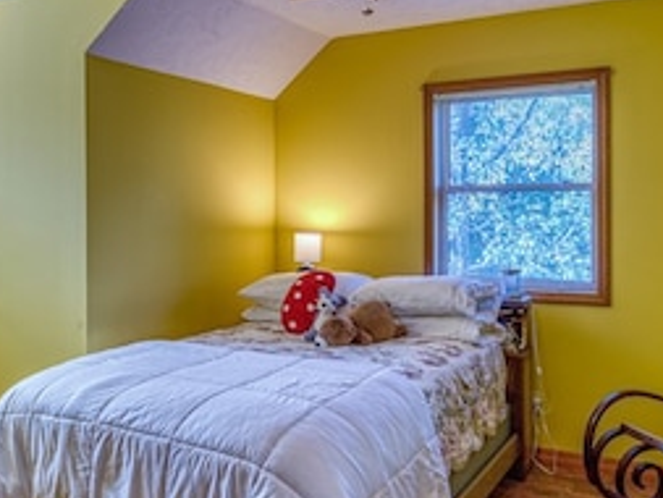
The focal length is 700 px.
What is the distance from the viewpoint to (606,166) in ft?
12.8

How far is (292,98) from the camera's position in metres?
4.80

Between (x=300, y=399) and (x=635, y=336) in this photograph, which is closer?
(x=300, y=399)

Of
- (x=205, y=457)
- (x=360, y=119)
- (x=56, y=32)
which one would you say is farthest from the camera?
(x=360, y=119)

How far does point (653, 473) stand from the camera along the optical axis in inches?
149

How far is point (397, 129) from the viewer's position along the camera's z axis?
14.6 feet

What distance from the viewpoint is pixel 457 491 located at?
301 centimetres

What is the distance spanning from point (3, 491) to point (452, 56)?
10.8ft

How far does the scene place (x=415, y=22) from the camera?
4248 millimetres

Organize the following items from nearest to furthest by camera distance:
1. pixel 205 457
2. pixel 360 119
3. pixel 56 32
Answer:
pixel 205 457, pixel 56 32, pixel 360 119

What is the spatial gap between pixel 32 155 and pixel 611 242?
315 cm

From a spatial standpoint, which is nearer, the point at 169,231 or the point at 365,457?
the point at 365,457

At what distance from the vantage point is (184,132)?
4.09m

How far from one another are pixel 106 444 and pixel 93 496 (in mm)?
173

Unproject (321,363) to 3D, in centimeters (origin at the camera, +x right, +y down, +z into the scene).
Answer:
(-5, 45, 287)

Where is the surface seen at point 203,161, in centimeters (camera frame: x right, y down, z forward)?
(-80, -55, 423)

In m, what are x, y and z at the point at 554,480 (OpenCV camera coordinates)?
(1.17, 1.22, 3.86)

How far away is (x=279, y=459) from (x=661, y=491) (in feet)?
6.39

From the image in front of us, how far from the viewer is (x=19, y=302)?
369cm

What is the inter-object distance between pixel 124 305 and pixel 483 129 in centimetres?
233

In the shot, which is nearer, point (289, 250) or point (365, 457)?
point (365, 457)

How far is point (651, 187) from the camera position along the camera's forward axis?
3813 mm

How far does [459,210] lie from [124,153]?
79.7 inches
